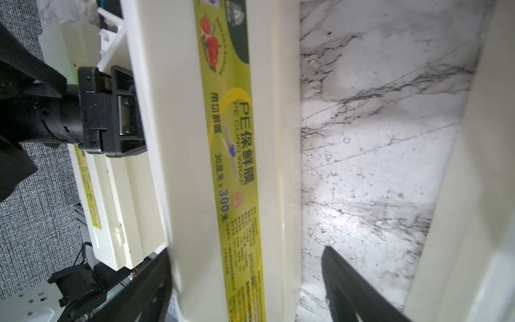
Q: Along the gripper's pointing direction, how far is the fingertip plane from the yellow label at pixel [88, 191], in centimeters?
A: 15.8 centimeters or so.
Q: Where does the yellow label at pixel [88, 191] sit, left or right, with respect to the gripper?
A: Left, I think.
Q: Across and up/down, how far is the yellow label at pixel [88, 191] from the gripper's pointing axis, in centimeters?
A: It's 24.9 centimeters left and 7.7 centimeters down.
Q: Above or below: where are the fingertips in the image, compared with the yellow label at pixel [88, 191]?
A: In the image, the fingertips are below the yellow label at pixel [88, 191].
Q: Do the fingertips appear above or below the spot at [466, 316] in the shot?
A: The fingertips appear above the spot at [466, 316] in the shot.
